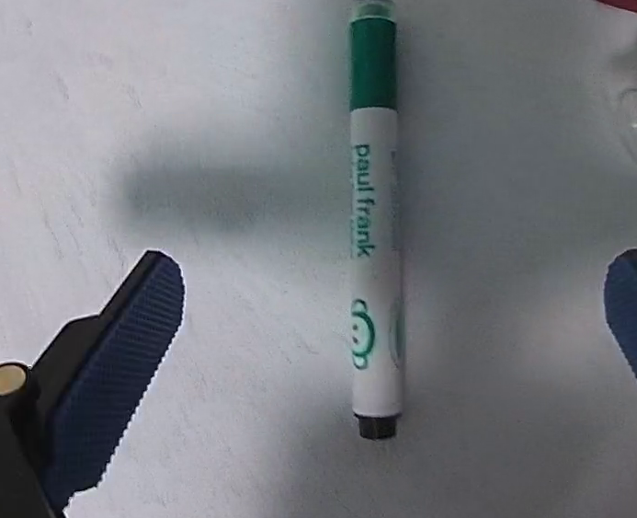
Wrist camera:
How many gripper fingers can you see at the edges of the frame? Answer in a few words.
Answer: Two gripper fingers
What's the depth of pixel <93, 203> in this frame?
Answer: approx. 6.2 in
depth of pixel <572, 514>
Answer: approx. 5.3 in
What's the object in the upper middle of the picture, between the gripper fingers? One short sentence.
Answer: It's a white and green Paul Frank marker.
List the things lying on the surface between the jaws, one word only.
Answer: marker
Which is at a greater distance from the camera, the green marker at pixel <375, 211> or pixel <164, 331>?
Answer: the green marker at pixel <375, 211>
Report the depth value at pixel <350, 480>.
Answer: approx. 5.7 in
